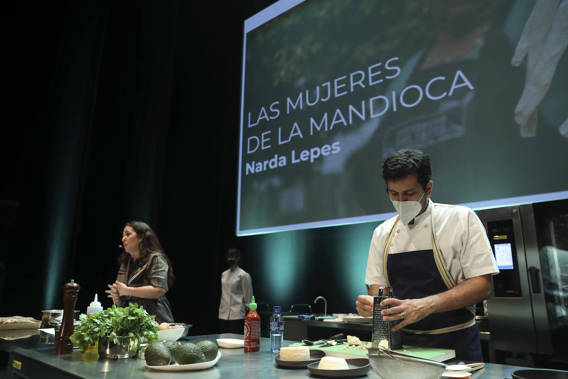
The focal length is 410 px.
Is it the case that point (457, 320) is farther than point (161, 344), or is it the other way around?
point (457, 320)

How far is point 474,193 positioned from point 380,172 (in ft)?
2.43

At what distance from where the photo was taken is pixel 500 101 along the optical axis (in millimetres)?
2795

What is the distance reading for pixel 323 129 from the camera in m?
3.80

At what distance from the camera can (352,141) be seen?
3553mm

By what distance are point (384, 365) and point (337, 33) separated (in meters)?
3.51

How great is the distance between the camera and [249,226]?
429cm

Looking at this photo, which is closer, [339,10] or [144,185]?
[339,10]

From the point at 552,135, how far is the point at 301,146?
80.6 inches

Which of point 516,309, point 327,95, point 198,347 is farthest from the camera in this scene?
point 327,95

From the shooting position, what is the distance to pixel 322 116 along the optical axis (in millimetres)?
3818

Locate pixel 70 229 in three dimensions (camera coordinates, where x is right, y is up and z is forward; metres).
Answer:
(-2.07, -0.38, 4.00)

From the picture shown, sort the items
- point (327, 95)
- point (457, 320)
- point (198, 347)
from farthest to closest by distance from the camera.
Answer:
point (327, 95) → point (457, 320) → point (198, 347)

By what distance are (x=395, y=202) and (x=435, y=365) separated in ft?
2.86

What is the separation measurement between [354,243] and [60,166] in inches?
119

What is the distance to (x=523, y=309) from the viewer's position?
8.13ft

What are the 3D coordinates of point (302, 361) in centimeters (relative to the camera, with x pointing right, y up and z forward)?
(5, -47, 113)

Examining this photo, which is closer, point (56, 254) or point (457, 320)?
point (457, 320)

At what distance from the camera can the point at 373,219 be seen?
3.30 metres

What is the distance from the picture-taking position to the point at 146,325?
133 cm

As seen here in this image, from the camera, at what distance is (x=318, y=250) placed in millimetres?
4180

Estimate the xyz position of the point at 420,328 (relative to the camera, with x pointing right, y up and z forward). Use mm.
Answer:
(494, -502, 1491)

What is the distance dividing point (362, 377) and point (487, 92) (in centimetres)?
246
